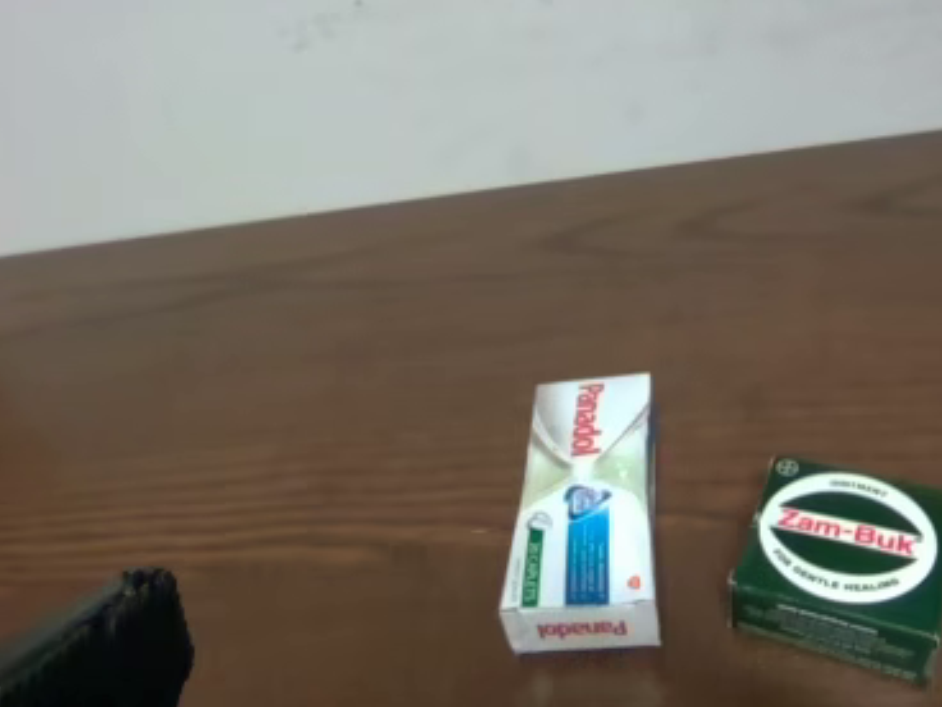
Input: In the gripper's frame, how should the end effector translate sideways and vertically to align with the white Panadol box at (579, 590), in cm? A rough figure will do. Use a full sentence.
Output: In the gripper's frame, pointing the fingers straight at the white Panadol box at (579, 590) calls for a shift of 1 centimetre to the right and 13 centimetres down.
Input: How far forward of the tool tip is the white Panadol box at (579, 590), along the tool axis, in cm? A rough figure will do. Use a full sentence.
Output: Projected onto the approach axis, the distance from the fingertips to the white Panadol box at (579, 590) comes to 13 centimetres.
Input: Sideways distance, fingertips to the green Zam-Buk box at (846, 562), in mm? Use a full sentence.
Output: I need to move sideways to line up with the green Zam-Buk box at (846, 562), and the move is 92 millimetres to the right.
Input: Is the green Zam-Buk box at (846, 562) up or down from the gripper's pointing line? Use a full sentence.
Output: In the gripper's own frame, pointing straight at the green Zam-Buk box at (846, 562) requires the gripper to move down.
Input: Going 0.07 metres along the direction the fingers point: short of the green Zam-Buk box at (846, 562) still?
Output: Yes
